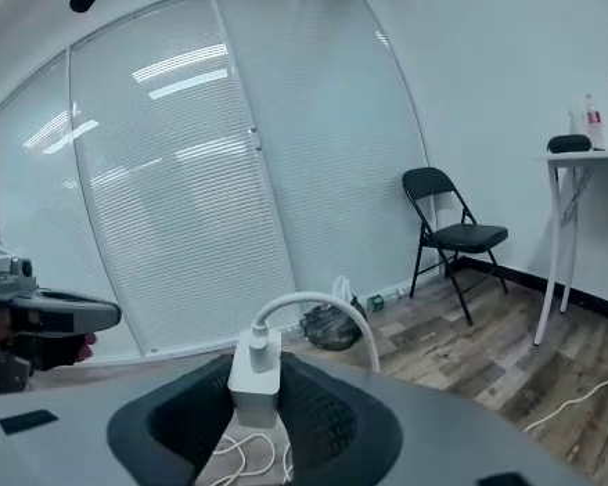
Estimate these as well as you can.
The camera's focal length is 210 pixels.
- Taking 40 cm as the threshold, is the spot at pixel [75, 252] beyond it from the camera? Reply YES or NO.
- YES
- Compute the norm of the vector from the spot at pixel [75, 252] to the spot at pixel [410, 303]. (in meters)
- Roughly 2.185 m.
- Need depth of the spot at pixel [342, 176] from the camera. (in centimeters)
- The depth is 122.1 cm.
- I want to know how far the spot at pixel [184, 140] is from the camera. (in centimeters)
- Around 95.8 cm.
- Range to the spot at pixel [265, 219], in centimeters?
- Its depth is about 113.1 cm.
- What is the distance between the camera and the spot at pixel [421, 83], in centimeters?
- I'd say 121.3 cm.
